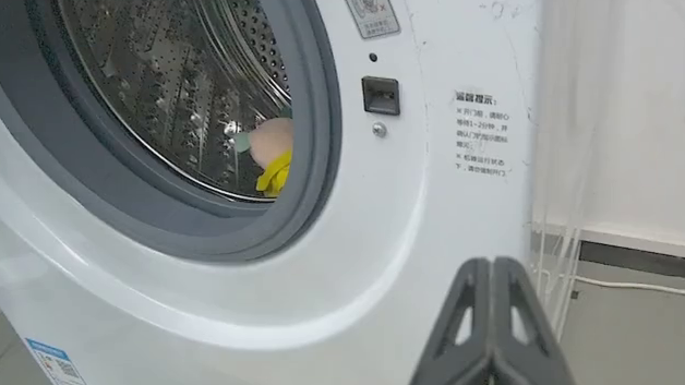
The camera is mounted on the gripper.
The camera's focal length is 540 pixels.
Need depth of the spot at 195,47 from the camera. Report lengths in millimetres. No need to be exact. The camera sees the spot at 195,47 at a depth of 660 millimeters.
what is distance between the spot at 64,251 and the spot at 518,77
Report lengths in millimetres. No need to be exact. As the crow flies, the spot at 64,251 to the spot at 518,77 is 517 millimeters.
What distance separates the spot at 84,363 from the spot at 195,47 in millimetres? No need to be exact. The distance from the spot at 84,363 to the spot at 195,47 is 388 millimeters.
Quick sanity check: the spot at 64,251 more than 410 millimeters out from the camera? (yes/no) Yes.
